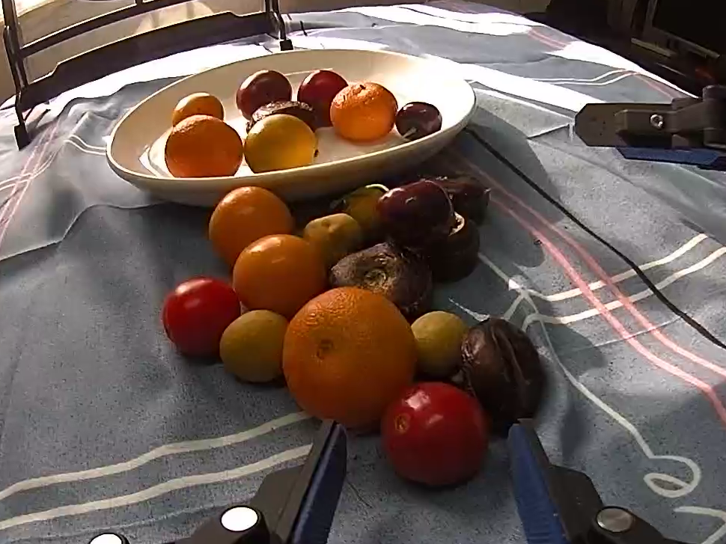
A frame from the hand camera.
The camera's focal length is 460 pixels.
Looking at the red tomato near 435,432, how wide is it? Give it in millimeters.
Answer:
Around 29 millimeters, I'd say.
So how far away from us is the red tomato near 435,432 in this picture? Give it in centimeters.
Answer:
I'd say 12.0 centimeters.
